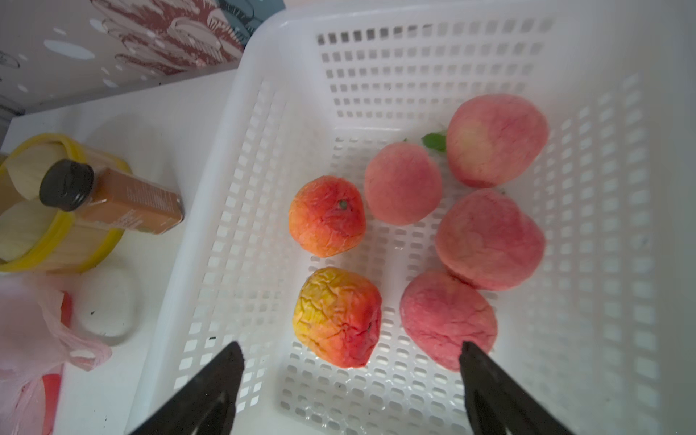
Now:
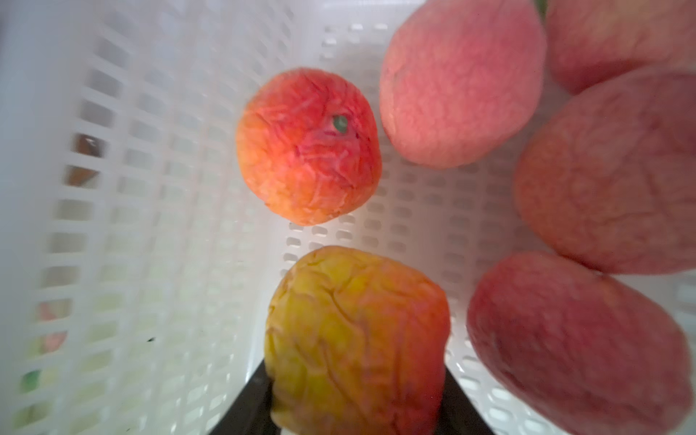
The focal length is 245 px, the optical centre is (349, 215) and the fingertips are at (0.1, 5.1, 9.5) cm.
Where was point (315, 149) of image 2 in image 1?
[330, 218]
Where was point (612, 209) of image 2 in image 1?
[459, 252]
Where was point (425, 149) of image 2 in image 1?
[386, 217]
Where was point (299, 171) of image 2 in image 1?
[322, 229]
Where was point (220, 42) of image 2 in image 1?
[281, 159]
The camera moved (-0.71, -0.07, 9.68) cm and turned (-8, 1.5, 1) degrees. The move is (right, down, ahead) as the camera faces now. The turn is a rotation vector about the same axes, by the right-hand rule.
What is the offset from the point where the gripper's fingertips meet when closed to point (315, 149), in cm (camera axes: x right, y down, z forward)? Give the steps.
Match in image 1: (330, 218)
Lens distortion: small, but non-square pixels can throw off triangulation
Estimated depth ≈ 9.2 cm
Right of the camera ≈ -1.3 cm
Down from the camera ≈ -2.3 cm
Offset = (right, down, depth) - fingertips = (-1.3, -2.3, 9.2) - (0.1, 5.1, 9.5) = (-1.4, -7.4, -0.3) cm
Would closing now pinch that exact spot? no
